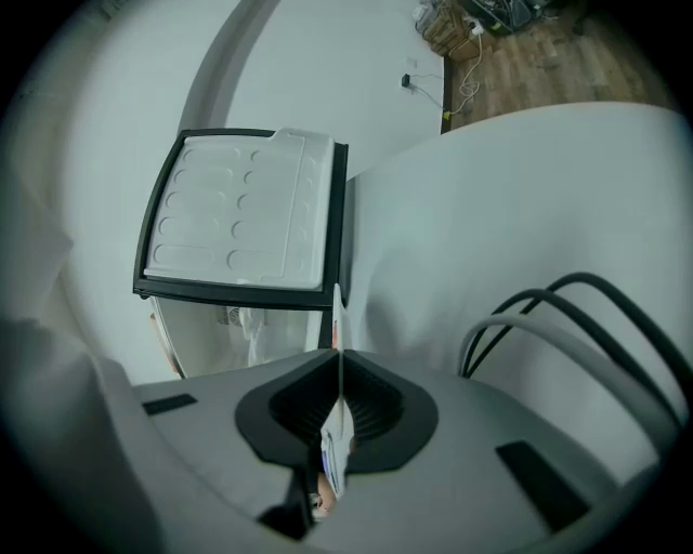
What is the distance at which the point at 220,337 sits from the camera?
21.33 inches

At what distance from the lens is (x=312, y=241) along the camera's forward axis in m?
0.327

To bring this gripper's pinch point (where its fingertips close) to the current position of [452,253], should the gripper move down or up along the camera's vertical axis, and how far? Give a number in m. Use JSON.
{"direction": "up", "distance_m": 0.070}

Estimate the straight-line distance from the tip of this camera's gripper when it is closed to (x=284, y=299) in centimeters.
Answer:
21.7

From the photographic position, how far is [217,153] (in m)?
0.267

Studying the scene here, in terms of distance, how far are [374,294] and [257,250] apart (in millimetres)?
235

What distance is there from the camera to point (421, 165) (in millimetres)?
163

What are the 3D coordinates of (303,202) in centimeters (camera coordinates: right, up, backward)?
(-8.9, 14.7, -32.5)

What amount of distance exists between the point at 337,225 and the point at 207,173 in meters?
0.320

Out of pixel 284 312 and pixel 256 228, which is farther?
pixel 284 312

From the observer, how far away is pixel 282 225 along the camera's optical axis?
31.1 cm

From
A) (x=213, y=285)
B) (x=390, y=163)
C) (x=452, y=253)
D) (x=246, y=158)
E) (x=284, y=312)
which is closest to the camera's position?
(x=452, y=253)

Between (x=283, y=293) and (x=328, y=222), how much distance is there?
16.9cm

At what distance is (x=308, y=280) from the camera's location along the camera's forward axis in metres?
0.315

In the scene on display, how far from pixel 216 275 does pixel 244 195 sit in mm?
172

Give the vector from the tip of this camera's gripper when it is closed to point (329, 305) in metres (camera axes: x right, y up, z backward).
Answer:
(-0.025, -0.013, -0.213)

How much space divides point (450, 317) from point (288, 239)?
0.298 metres

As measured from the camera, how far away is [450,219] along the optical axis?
0.135 metres

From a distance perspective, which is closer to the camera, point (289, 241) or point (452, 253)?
point (452, 253)

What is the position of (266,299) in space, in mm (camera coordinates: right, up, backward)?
(-147, -50, -285)

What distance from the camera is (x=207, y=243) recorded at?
0.263m

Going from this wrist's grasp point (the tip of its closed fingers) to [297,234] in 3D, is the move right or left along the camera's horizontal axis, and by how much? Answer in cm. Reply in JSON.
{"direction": "left", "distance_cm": 9.1}

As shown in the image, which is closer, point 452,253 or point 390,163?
point 452,253

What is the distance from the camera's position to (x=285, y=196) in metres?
0.315

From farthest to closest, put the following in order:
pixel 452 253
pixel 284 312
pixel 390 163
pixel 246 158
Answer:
pixel 284 312 → pixel 246 158 → pixel 390 163 → pixel 452 253

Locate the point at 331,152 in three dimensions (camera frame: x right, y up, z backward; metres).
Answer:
(-0.029, 0.250, -0.294)

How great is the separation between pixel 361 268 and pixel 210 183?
373mm
